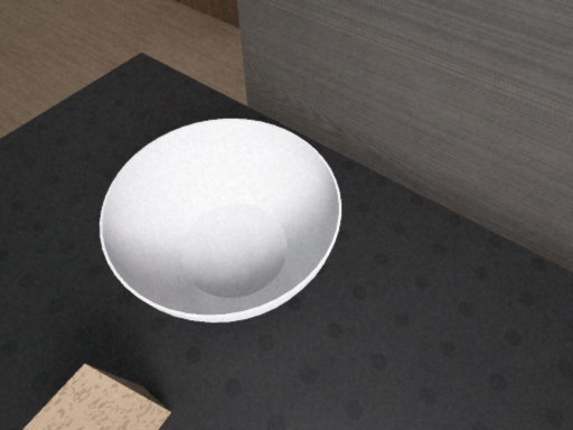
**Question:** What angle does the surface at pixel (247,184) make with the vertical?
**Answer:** About 38°

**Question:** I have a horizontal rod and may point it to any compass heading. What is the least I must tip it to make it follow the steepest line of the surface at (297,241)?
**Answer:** About 50°

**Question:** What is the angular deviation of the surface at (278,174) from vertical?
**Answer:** About 30°

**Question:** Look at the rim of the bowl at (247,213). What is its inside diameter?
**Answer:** About 158 mm

